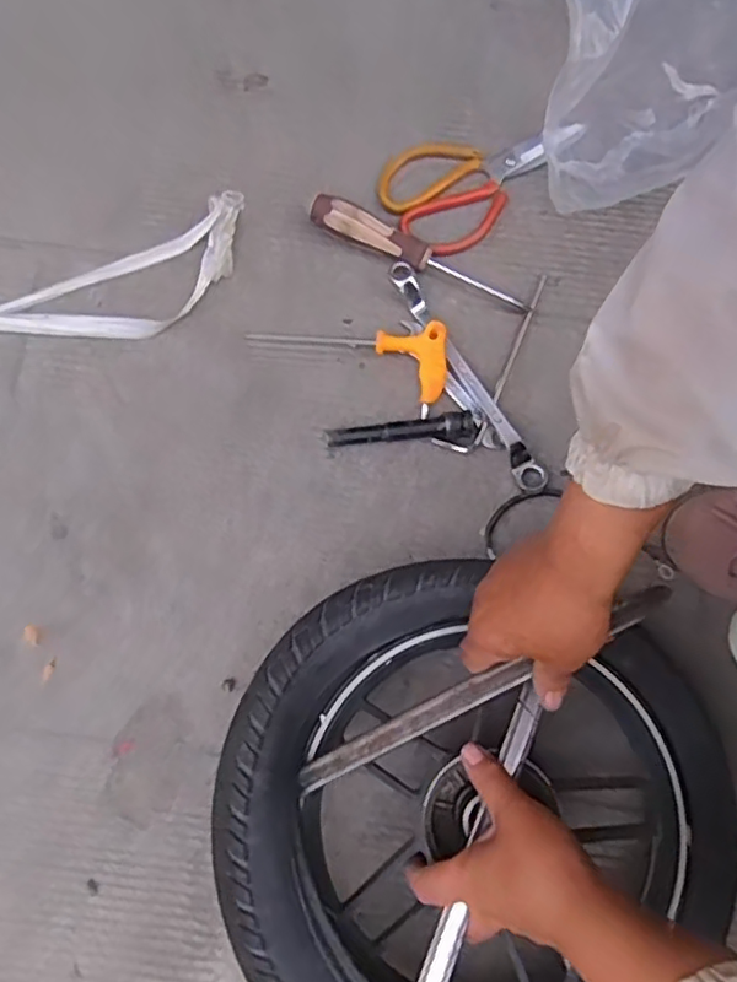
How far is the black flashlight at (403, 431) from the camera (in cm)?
59.4
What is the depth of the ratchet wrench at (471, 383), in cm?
59.8
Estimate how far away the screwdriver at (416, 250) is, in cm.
61.5
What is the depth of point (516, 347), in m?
0.611
